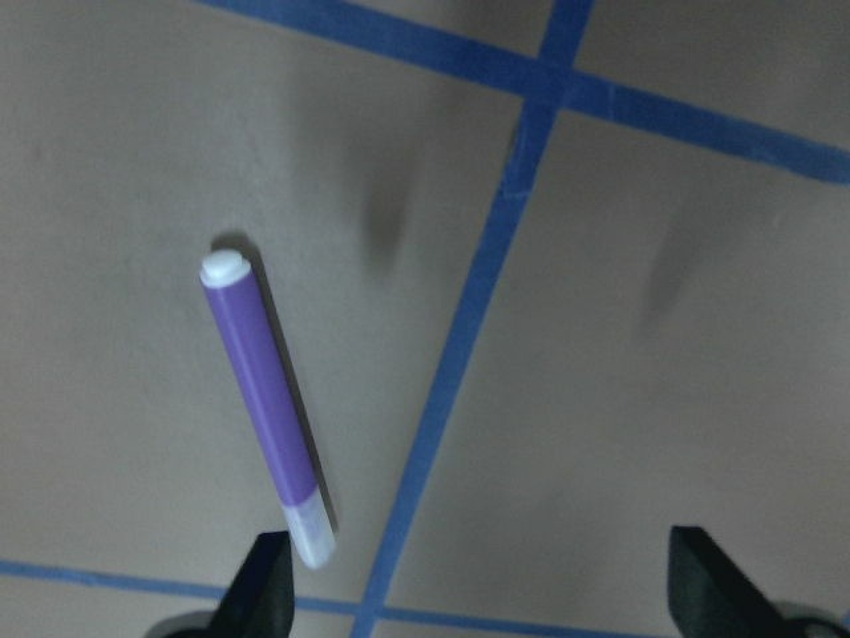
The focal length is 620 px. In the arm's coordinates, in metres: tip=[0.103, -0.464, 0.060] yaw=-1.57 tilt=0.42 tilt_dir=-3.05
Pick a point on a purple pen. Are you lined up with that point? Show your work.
Purple pen: at (229, 279)
Spot straight below the gripper: (455, 384)
Offset right in the picture ≈ -0.067 m
Offset up in the picture ≈ 0.052 m
Picture right, in the arm's axes = (cos(yaw), sin(yaw)) = (cos(-1.57), sin(-1.57)) = (0.001, -1.000)
Picture up, in the arm's axes = (-sin(yaw), cos(yaw)) = (1.000, 0.001)
Move = offset right · picture right + offset up · picture up = -0.067 · (0.001, -1.000) + 0.052 · (1.000, 0.001) = (0.052, 0.067) m
New position = tip + move = (0.103, -0.464) + (0.052, 0.067) = (0.155, -0.397) m
Length of the move = √(0.052² + 0.067²) = 0.085 m
Lined up (within 0.02 m)? 0.085 ≥ 0.02, so no
